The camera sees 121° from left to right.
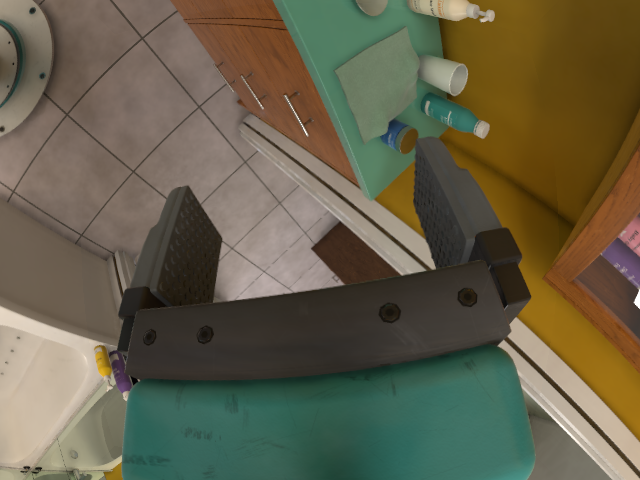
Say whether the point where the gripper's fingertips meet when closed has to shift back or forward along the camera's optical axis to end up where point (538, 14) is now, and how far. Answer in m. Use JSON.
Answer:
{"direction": "forward", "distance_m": 0.196}

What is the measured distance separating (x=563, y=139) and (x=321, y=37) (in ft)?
1.783

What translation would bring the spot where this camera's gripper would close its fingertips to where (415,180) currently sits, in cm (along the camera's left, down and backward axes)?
(-4.6, -0.5, 0.7)

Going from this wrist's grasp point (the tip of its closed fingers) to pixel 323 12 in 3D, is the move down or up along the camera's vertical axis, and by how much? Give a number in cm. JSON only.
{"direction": "up", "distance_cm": 33.0}

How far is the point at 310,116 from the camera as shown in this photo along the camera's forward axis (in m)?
0.679

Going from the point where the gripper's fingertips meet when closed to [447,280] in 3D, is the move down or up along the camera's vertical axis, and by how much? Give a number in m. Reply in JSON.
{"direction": "down", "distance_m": 0.030}

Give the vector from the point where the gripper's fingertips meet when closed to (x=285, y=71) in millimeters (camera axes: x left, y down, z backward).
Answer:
(67, -334, -440)

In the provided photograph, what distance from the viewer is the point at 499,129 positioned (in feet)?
2.123

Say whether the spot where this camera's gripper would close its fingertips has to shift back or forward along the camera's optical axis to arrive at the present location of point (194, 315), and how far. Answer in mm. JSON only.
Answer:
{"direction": "back", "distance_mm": 59}

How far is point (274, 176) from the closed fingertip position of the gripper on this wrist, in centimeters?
158.3

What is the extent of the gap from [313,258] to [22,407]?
2.401m

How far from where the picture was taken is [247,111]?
1.304 m

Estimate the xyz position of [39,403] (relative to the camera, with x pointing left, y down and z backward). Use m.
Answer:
(1.497, 0.873, -0.952)

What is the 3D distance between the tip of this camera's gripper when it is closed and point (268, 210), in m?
1.694

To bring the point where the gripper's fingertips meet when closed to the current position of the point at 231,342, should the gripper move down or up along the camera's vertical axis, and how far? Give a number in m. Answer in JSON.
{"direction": "down", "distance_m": 0.044}

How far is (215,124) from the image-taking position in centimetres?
124.6

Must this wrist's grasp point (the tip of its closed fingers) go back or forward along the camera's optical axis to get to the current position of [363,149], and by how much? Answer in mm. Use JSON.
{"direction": "forward", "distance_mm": 508}

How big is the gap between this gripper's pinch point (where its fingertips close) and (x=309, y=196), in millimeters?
1827

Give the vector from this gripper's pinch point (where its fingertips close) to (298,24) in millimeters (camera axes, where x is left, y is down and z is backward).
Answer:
(26, -299, -241)

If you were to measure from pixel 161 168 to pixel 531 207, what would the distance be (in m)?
1.406
